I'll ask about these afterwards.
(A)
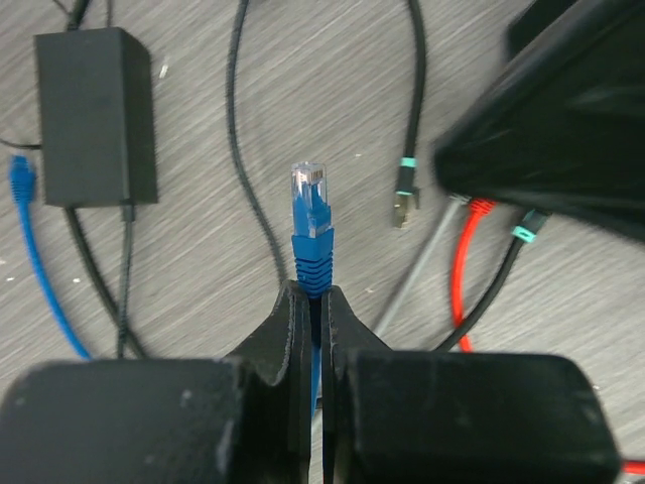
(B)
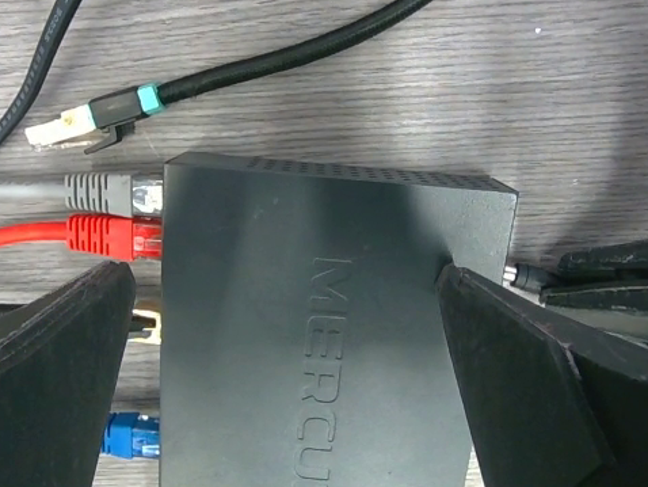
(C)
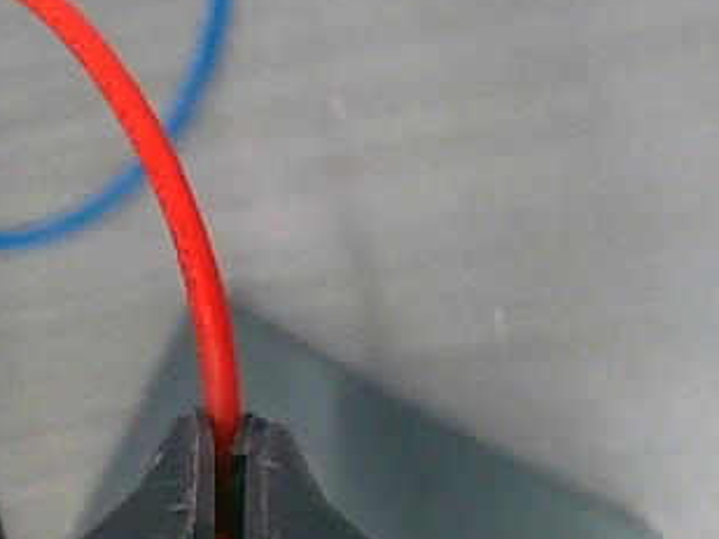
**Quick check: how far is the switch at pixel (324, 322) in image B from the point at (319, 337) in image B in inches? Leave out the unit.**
0.2

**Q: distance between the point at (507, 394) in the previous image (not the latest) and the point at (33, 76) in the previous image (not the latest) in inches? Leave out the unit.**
5.9

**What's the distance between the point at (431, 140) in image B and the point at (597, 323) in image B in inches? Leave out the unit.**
2.8

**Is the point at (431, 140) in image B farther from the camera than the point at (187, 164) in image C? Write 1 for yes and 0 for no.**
0

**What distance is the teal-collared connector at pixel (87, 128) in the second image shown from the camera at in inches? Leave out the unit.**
6.1

